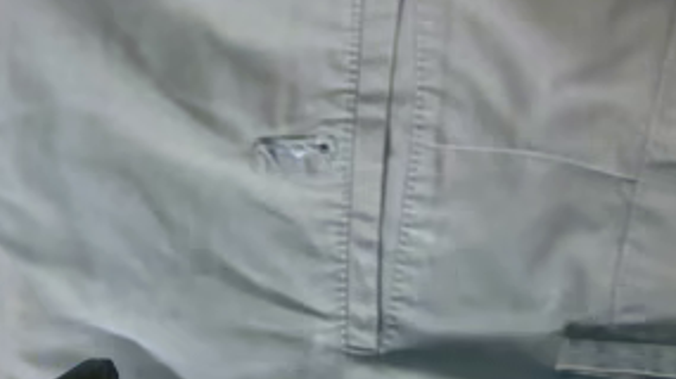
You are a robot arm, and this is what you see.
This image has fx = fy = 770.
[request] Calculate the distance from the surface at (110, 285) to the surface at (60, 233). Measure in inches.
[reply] approximately 1.0 inches
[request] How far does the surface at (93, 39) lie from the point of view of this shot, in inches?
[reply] approximately 10.3 inches
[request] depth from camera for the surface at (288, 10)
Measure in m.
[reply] approximately 0.244 metres
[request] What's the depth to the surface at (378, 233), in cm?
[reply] approximately 25.1 centimetres
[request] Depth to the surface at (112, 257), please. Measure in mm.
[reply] approximately 276 millimetres
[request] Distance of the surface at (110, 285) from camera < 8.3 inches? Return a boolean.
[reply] false
